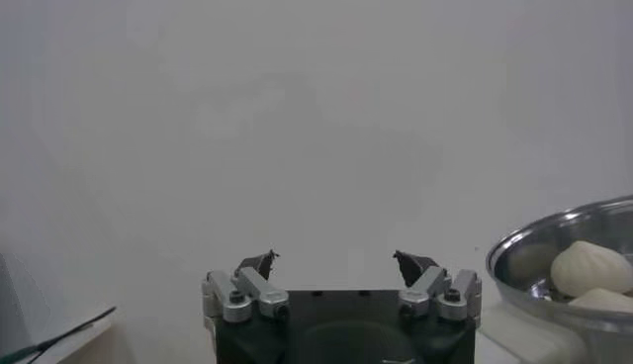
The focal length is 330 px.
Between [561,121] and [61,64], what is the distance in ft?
3.293

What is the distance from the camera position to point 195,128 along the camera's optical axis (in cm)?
64.6

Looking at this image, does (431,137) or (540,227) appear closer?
(540,227)

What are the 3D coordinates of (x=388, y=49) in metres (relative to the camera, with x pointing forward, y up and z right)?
(0.637, 0.262, 0.138)

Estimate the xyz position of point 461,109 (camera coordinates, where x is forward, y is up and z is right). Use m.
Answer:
(0.652, 0.149, 0.289)

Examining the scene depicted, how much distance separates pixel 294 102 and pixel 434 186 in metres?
0.333

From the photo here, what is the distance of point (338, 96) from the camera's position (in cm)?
64.5

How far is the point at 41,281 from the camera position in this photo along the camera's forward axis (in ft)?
2.202

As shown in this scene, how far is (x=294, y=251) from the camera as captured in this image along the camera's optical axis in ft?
2.221

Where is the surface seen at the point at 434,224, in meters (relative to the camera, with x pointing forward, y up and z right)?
(0.678, -0.085, 0.243)

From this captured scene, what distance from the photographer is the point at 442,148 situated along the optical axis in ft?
2.166

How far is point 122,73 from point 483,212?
2.562ft

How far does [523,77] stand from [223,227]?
2.229ft

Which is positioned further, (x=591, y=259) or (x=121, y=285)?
(x=121, y=285)

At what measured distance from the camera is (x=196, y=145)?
0.649 metres

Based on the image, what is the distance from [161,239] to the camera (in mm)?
667

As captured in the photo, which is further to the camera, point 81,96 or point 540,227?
point 81,96

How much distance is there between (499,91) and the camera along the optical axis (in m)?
0.650

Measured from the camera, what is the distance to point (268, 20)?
62.7 centimetres

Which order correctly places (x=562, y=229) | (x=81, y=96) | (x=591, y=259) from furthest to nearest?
(x=81, y=96) > (x=562, y=229) > (x=591, y=259)

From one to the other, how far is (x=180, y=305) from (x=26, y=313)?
32.2cm

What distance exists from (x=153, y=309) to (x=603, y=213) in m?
0.794

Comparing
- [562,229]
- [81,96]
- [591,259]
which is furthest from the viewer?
[81,96]
